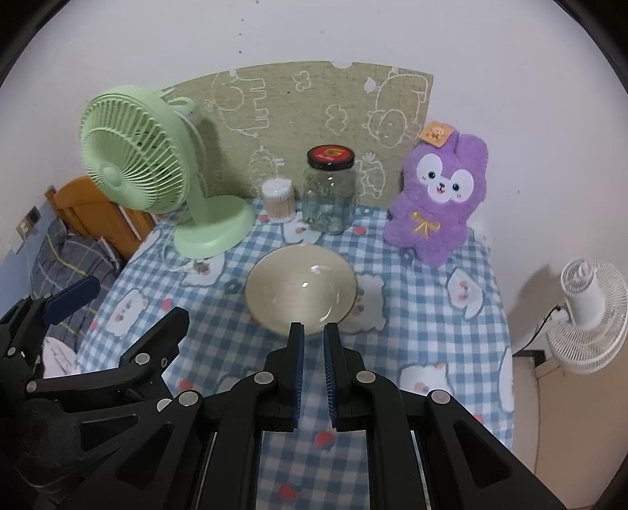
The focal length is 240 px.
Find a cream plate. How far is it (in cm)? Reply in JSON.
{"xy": [306, 284], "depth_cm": 31.6}
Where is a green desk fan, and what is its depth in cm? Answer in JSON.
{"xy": [138, 151], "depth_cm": 19.2}
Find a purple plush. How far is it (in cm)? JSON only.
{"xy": [443, 181], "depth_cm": 29.1}
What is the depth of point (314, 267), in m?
0.311
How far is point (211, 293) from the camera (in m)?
0.351
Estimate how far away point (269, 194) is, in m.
0.394
